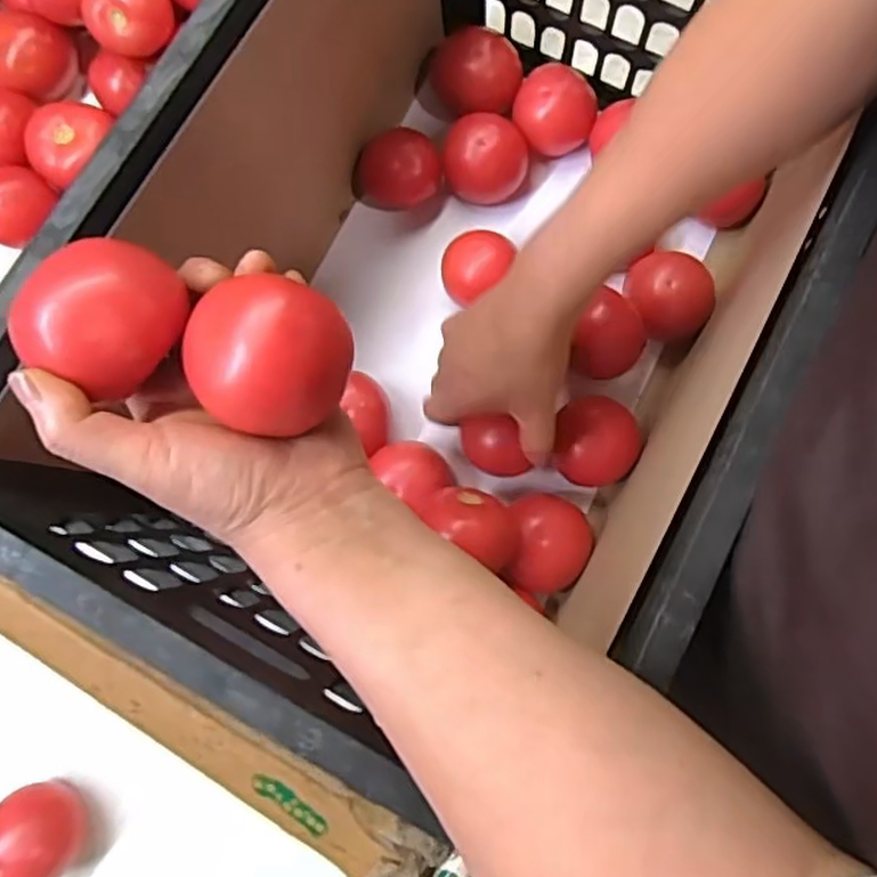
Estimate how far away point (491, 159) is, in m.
0.574
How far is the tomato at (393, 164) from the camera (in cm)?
59.9
